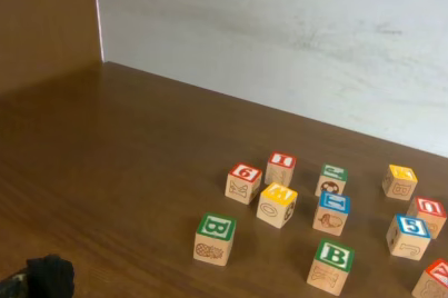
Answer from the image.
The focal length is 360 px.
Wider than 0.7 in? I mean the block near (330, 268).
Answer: yes
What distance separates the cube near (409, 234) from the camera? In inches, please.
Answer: roughly 14.0 in
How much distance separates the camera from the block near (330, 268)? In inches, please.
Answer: roughly 12.0 in
